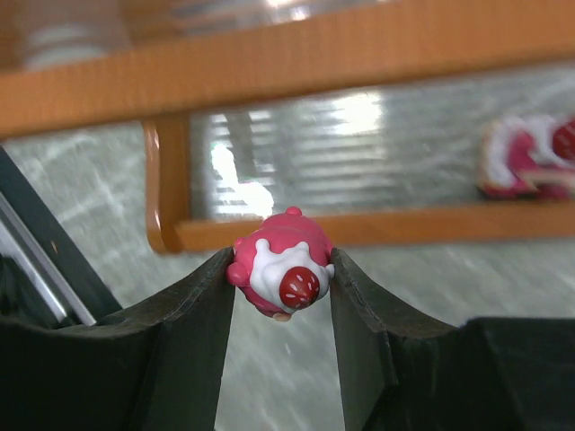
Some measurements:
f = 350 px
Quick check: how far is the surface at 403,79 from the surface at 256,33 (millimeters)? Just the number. 40
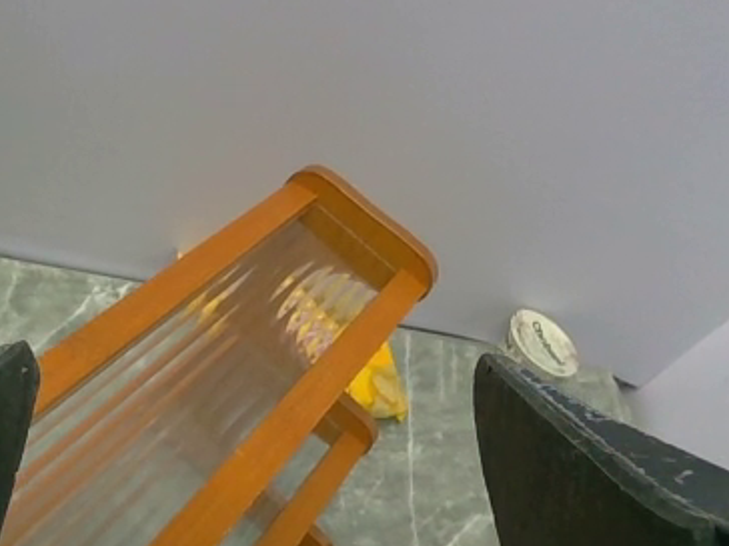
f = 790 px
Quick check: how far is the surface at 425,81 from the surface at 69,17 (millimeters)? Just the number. 290
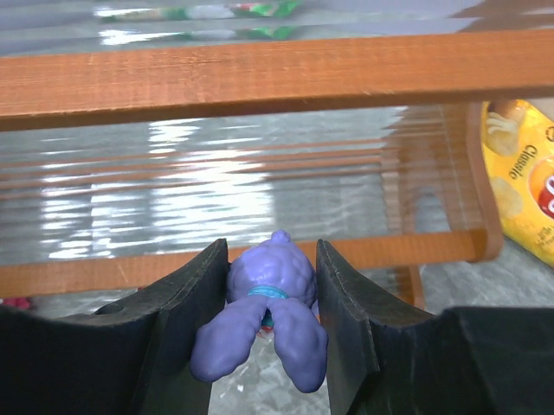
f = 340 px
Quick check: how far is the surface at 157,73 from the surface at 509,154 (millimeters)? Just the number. 415
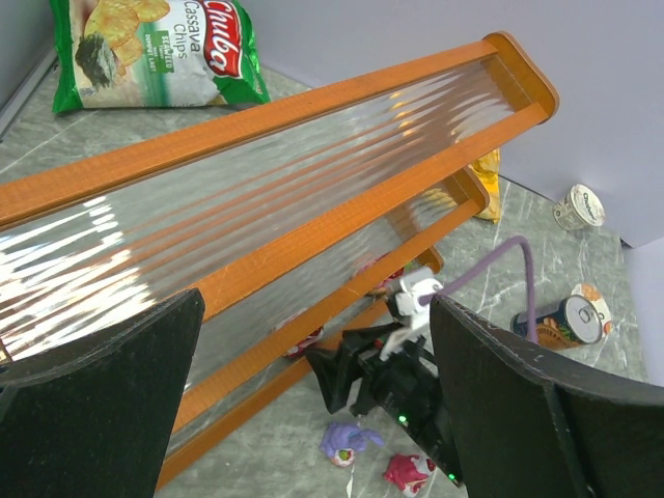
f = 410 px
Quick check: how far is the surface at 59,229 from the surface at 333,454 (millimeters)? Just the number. 385
